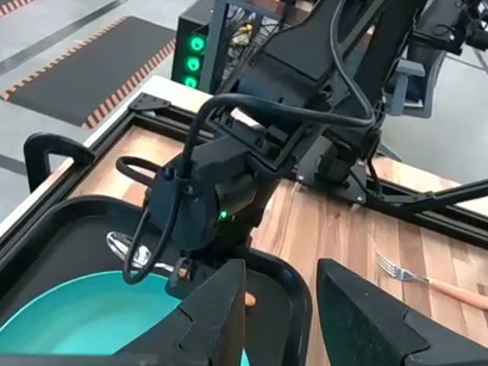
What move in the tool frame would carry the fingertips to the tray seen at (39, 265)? 10.2 in to the left, 6.3 in down, 12.0 in forward.
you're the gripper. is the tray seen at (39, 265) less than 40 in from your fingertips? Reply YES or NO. YES.
